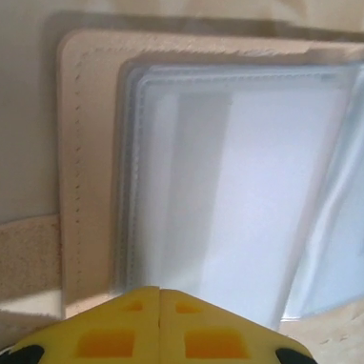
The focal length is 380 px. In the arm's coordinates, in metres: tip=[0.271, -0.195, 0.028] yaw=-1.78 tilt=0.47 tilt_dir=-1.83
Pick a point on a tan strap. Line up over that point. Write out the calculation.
Tan strap: pixel (2, 267)
Going straight down, the gripper lands at: (146, 287)
Gap right in the picture ≈ -0.033 m
Gap up in the picture ≈ 0.015 m
Picture right, in the arm's axes = (cos(yaw), sin(yaw)) = (cos(-1.78), sin(-1.78)) = (-0.208, -0.978)
Picture up, in the arm's axes = (-sin(yaw), cos(yaw)) = (0.978, -0.208)
Move = gap right × picture right + gap up × picture up = -0.033 × (-0.208, -0.978) + 0.015 × (0.978, -0.208) = (0.022, 0.029) m
Target = tip + move = (0.271, -0.195) + (0.022, 0.029) = (0.293, -0.166) m
Length of the move = √(0.022² + 0.029²) = 0.036 m
Lined up to begin with (within 0.02 m)? 0.036 ≥ 0.02, so no
